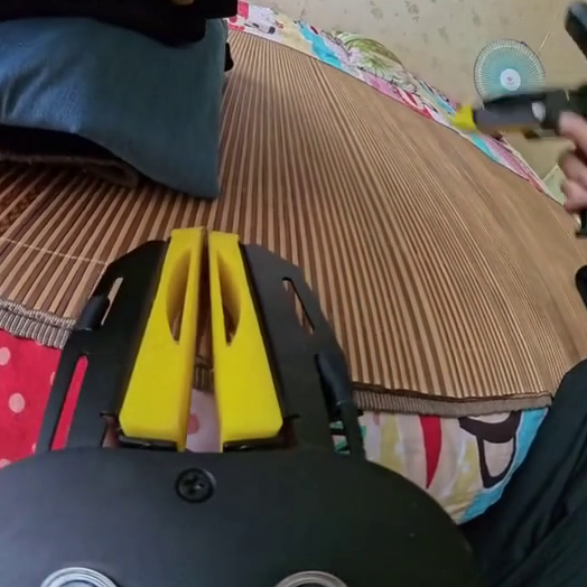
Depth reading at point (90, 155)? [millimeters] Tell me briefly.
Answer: Roughly 189 mm from the viewpoint.
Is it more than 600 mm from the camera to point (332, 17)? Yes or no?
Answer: Yes.
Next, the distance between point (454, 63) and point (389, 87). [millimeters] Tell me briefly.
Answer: ~960 mm
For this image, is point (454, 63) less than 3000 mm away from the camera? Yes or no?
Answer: Yes.
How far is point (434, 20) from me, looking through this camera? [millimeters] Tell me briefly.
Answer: Roughly 1373 mm from the viewpoint.
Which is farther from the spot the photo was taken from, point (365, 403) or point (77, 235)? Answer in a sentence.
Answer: I'd go with point (365, 403).
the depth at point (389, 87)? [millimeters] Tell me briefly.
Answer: About 1144 mm from the camera.
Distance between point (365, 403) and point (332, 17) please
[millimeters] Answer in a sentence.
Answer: It comes to 2015 mm.
